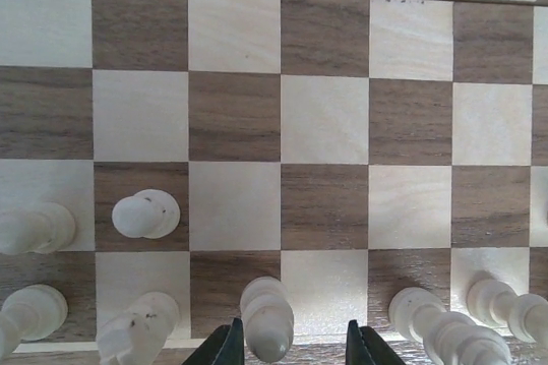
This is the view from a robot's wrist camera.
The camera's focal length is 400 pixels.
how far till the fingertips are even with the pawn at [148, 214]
About 25 millimetres

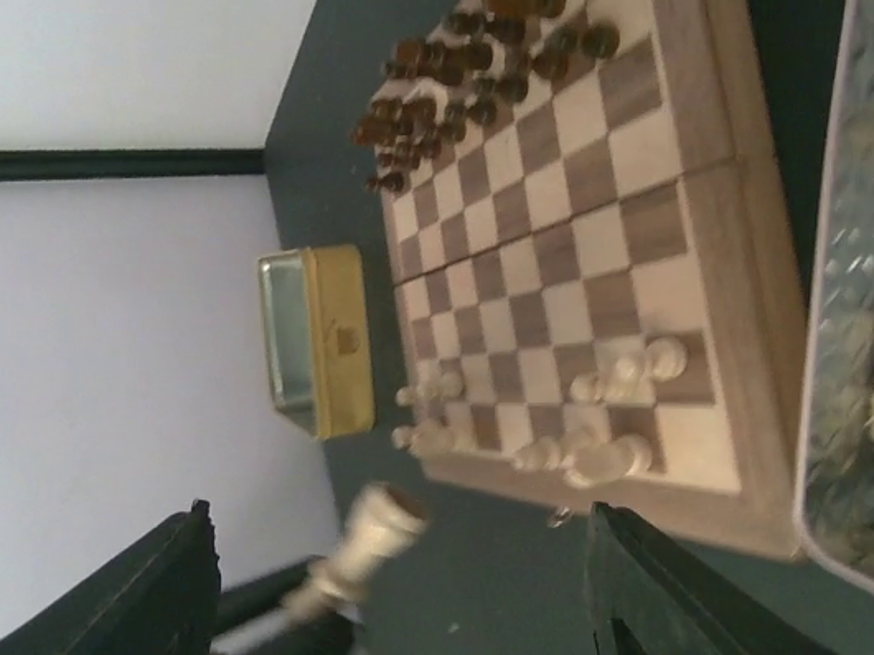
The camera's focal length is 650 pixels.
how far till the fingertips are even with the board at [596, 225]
About 209 millimetres

